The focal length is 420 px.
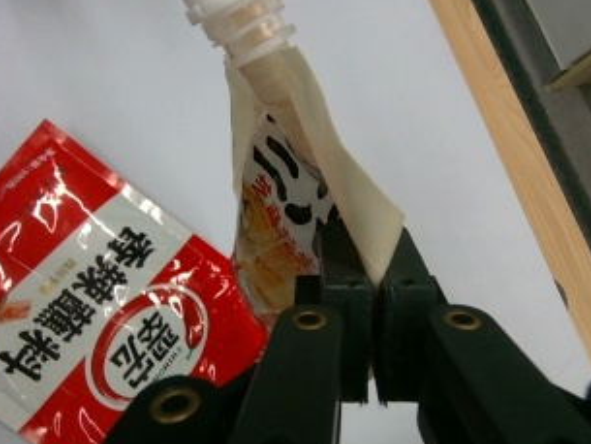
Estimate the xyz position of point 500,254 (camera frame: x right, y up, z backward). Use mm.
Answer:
(193, -31, -382)

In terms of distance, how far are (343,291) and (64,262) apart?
0.25m

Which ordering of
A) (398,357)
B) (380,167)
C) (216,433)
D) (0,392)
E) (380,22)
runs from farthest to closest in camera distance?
(380,22)
(380,167)
(0,392)
(398,357)
(216,433)

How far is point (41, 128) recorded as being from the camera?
296 mm

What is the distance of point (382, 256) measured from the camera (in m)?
0.09

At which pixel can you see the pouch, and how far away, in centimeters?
(301, 158), 10.5 centimeters

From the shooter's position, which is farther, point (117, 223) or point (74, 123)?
point (74, 123)

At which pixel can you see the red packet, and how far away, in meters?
(76, 313), 0.277 meters

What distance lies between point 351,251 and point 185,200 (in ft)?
0.82

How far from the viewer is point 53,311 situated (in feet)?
0.89

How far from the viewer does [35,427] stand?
0.837ft

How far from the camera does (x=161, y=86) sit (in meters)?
0.35

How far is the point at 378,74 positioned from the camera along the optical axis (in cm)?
40.8

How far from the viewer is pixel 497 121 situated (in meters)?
0.46

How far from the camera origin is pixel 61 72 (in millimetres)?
328

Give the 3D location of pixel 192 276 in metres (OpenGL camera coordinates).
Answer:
(-0.072, -0.039, -0.304)

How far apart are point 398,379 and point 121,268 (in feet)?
0.83

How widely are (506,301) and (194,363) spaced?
272 millimetres

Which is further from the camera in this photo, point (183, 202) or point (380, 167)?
point (380, 167)
